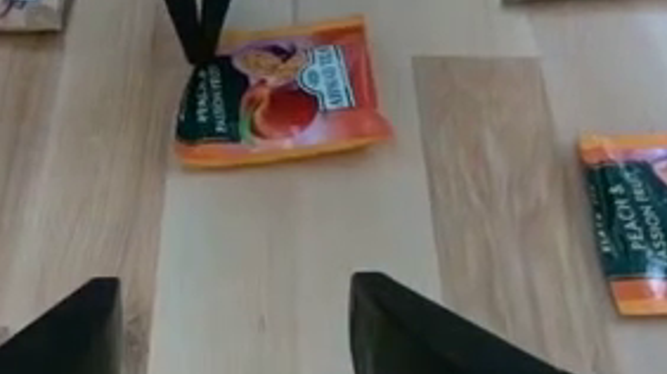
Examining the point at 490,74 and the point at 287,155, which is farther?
the point at 490,74

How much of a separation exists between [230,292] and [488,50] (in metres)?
0.138

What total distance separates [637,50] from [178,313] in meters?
0.196

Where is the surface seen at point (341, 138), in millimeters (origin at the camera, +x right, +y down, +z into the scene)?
(2, -17, 269)

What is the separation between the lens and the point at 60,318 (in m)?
0.085

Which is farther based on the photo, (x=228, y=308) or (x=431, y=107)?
(x=431, y=107)

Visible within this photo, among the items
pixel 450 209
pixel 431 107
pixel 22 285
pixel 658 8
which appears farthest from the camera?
pixel 658 8

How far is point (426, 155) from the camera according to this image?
0.273 m

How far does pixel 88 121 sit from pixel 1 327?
0.269 feet

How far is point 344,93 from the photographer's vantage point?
0.278 m

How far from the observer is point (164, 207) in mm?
250

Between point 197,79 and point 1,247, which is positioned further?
point 197,79

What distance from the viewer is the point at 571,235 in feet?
0.855

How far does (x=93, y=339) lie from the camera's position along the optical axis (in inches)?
3.22

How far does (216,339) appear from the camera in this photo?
0.744 ft

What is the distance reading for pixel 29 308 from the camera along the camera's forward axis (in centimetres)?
22.4

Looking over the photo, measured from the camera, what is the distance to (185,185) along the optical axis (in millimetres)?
255

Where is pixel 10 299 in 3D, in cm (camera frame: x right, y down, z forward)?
(-10.0, 3.5, 22.5)

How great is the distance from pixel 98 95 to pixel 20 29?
47 mm

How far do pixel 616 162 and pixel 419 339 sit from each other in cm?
20.8

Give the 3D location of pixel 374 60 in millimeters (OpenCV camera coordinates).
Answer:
(14, -47, 295)

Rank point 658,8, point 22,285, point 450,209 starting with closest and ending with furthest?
1. point 22,285
2. point 450,209
3. point 658,8

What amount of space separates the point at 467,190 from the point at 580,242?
0.037 metres
